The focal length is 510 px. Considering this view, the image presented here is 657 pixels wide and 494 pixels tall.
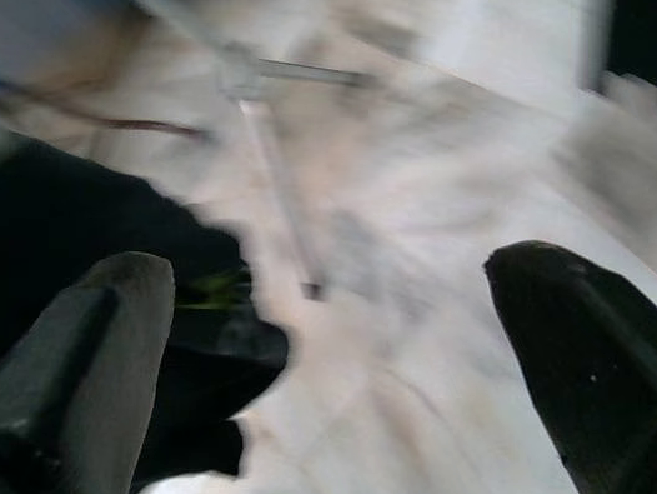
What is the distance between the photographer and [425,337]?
784 millimetres

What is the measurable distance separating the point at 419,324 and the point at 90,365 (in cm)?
76.1

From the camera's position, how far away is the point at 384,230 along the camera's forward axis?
0.897 m

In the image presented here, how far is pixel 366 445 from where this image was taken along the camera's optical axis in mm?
769

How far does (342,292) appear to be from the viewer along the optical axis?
0.891 meters

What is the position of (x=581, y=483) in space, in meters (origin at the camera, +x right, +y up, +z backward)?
(0.037, -0.035, -0.073)

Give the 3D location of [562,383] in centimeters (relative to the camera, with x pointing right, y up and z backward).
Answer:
(3.6, -2.1, -7.7)

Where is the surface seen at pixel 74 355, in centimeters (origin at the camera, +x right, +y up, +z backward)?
(-3.2, -1.4, -6.4)

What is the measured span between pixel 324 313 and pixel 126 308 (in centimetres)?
82.7

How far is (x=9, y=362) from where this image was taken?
0.064 meters

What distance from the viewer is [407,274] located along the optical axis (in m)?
0.839

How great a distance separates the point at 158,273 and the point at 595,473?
0.080 metres

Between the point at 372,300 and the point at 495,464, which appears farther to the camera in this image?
the point at 372,300

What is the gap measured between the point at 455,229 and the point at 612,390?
0.782 metres

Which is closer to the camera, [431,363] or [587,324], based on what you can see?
[587,324]

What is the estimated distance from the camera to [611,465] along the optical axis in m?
0.068

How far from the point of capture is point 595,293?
7.2 cm

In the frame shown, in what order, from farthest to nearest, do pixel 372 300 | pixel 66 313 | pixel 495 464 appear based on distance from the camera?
1. pixel 372 300
2. pixel 495 464
3. pixel 66 313

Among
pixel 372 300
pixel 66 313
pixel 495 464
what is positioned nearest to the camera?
pixel 66 313

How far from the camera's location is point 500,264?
0.101 m

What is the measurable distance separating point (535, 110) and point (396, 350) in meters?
0.466

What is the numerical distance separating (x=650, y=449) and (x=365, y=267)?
0.824 meters

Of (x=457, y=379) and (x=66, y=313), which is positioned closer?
(x=66, y=313)
